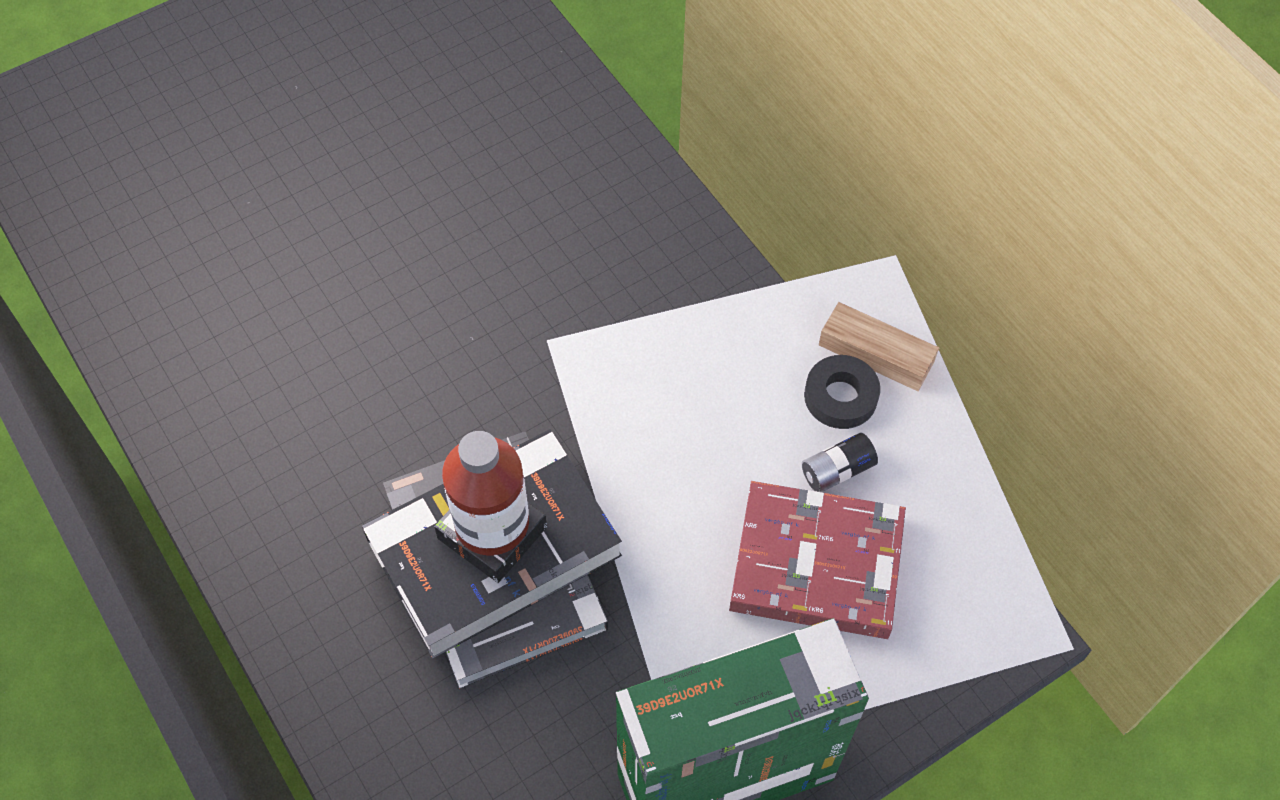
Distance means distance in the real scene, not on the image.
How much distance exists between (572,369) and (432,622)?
29.8 cm

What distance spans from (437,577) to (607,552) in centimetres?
14.5

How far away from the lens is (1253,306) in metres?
1.46

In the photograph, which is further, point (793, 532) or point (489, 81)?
point (489, 81)

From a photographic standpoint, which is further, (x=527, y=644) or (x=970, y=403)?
(x=970, y=403)

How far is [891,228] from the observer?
200.7 cm

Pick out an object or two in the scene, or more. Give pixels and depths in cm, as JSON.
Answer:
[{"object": "book", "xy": [464, 590], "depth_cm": 126.9}, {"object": "box", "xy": [819, 559], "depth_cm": 131.6}]

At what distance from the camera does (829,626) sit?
42.67 inches

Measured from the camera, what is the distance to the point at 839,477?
135.5 centimetres

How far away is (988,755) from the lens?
213.1 centimetres

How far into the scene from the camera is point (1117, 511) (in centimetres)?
186.1

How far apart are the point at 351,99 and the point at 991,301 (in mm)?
812

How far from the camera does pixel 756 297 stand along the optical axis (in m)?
1.48

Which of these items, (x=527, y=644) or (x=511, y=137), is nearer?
(x=527, y=644)

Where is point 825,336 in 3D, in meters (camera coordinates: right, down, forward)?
(0.174, -0.060, 1.430)

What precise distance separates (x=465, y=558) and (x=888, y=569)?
1.190 ft

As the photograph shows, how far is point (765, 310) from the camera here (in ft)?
4.82

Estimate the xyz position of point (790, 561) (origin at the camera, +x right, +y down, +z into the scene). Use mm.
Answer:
(130, 140, 1314)
